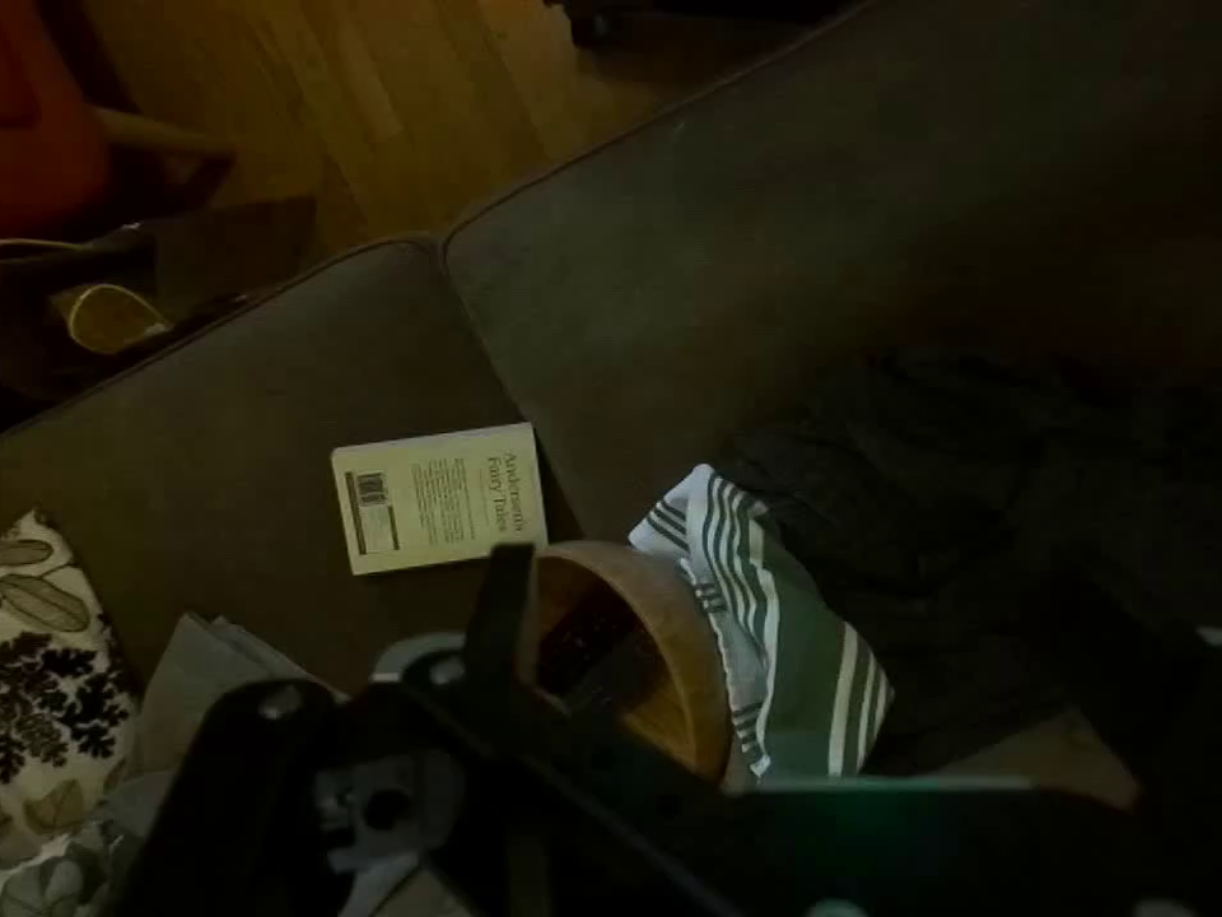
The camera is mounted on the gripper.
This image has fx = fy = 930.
**Test: the pale book near (441, 501) width greater than 20 centimeters?**
no

**Report the point-to-point distance between the pale book near (441, 501) and the bowl near (677, 623). Use cm.**
29.5

**What's the span of the pale book near (441, 501) along its longest direction (cm)?**
20.4

**Compute the depth of the bowl near (677, 623) in camera coordinates. Use cm.**
76.2

